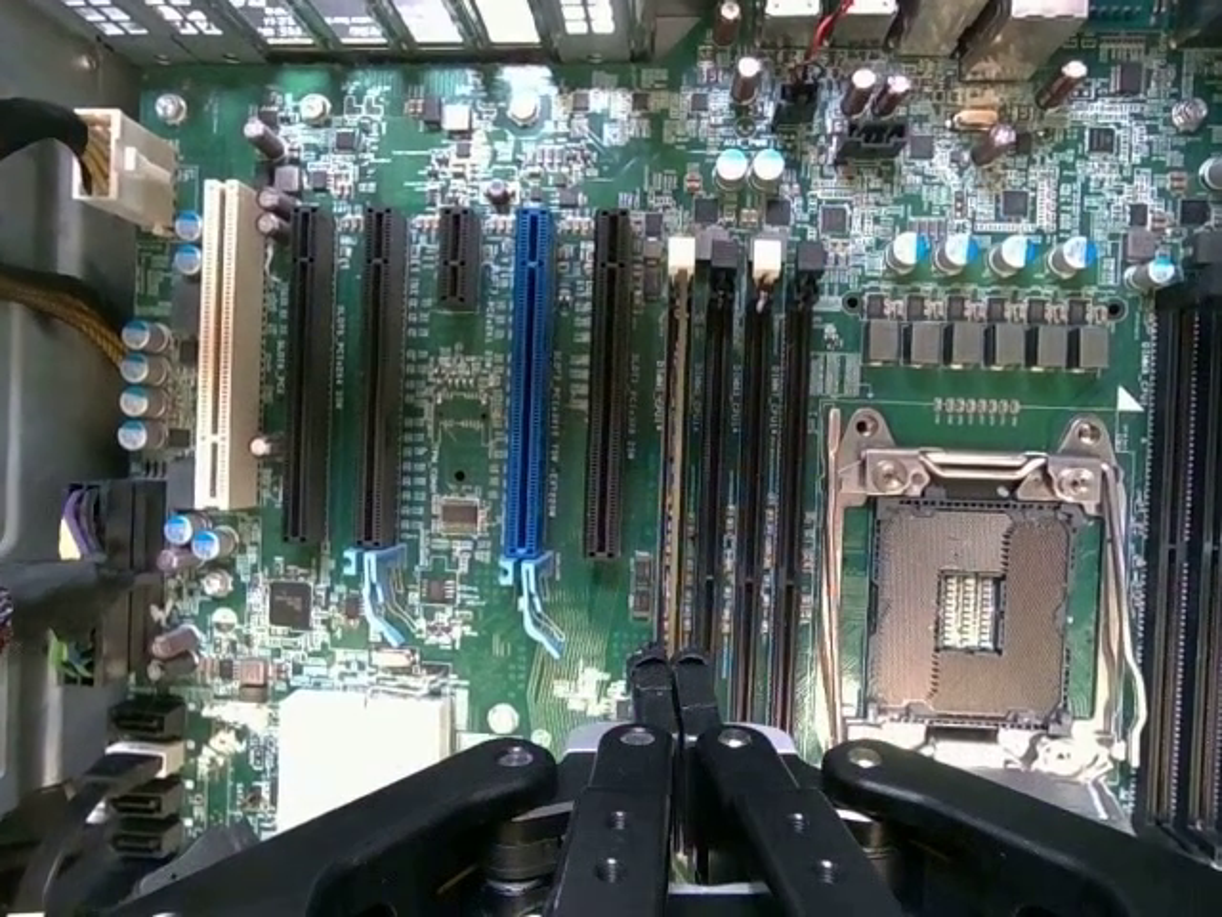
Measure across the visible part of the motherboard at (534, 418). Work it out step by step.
True size ≈ 27.8 cm
Edges: (126, 422), (1188, 412)
Size in the image = sqrt((1188 - 126)^2 + (422 - 412)^2) = 1062 px
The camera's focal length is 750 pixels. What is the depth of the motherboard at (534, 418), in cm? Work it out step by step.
Distance = focal length * true size / size in the image = 750 * 27.8 / 1062 = 19.6 cm
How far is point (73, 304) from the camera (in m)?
0.192
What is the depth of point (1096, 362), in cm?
18.6
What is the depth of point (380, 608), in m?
0.201
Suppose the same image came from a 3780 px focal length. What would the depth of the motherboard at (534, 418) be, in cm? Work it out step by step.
Distance = focal length * true size / size in the image = 3780 * 27.8 / 1062 = 98.9 cm
